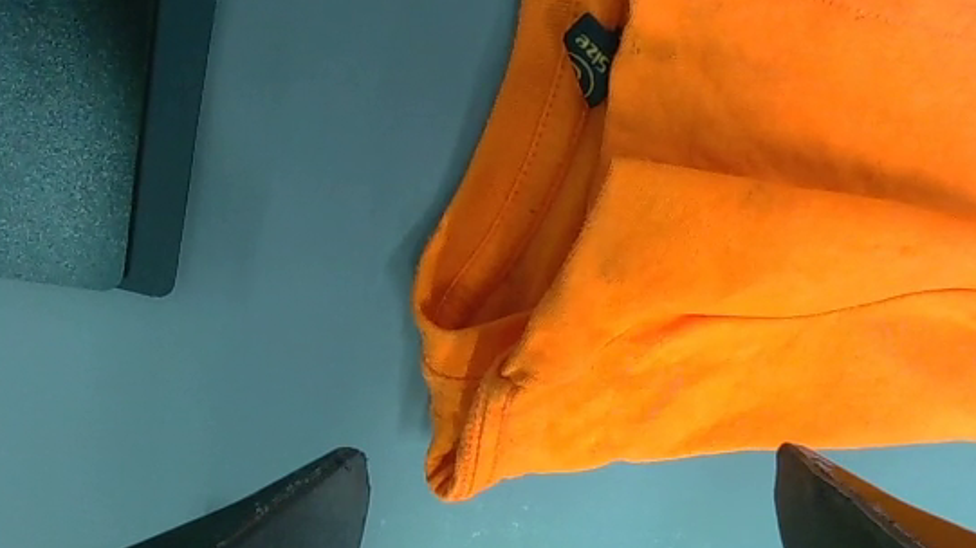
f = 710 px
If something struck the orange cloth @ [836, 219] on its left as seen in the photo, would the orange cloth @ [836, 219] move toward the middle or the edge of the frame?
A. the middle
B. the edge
B
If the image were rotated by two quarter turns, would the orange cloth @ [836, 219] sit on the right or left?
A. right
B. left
B
